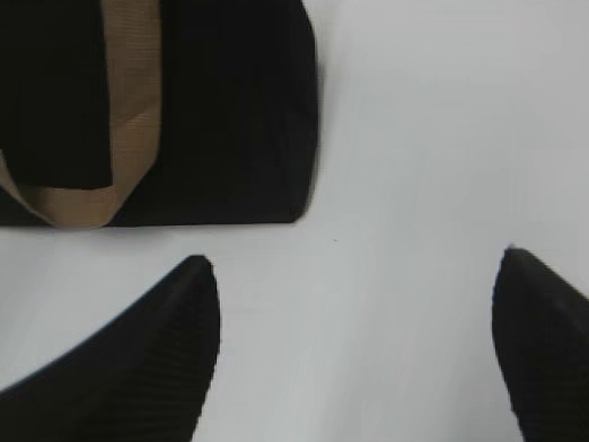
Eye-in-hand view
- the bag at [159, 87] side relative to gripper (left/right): left
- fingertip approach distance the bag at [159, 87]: 19 cm
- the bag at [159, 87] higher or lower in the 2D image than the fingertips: higher
